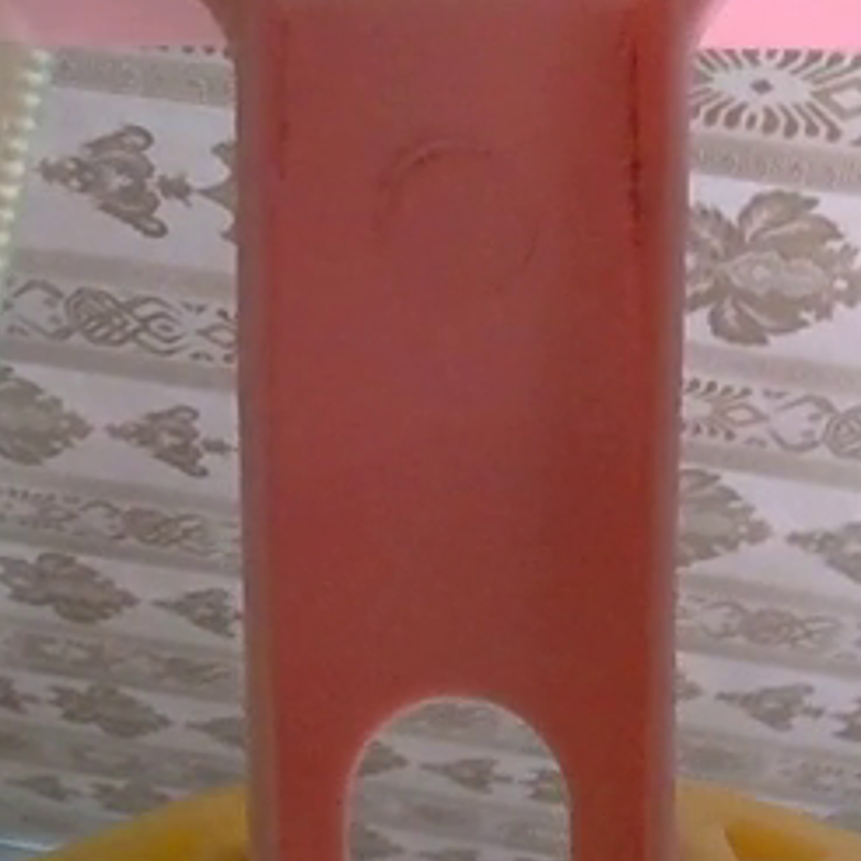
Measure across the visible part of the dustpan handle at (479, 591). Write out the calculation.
Real span ≈ 2.3 cm
Endpoints: (250, 591), (670, 591)
Span in the image = 670 - 250 = 420 px
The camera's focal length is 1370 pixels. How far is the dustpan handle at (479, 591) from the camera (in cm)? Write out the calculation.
Depth = focal length · real span / span in the image = 1370 · 2.3 / 420 = 7.5 cm
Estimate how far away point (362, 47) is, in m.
0.08
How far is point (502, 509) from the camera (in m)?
0.08
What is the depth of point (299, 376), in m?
0.08
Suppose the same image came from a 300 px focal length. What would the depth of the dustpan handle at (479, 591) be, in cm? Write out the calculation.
Depth = focal length · real span / span in the image = 300 · 2.3 / 420 = 1.6 cm
